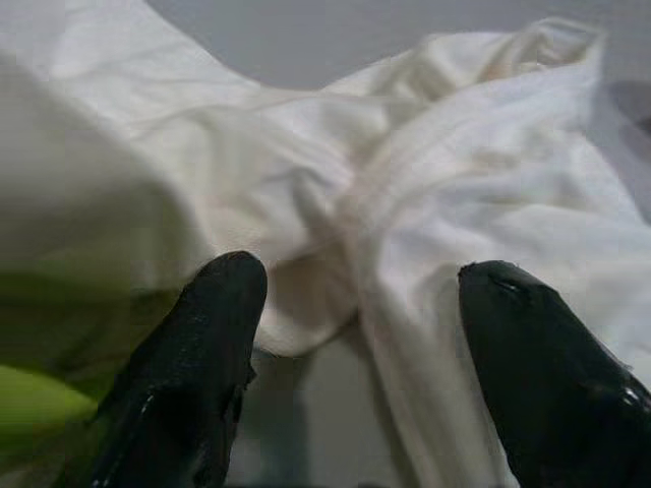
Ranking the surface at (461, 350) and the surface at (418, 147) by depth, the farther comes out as the surface at (418, 147).
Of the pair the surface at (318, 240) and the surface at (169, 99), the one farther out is the surface at (169, 99).
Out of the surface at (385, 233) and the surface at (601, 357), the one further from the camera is the surface at (385, 233).
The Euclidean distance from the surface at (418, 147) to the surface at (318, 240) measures 4.2 centimetres.
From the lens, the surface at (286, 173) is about 11.4 centimetres away.
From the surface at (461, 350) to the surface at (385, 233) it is 3.5 centimetres.
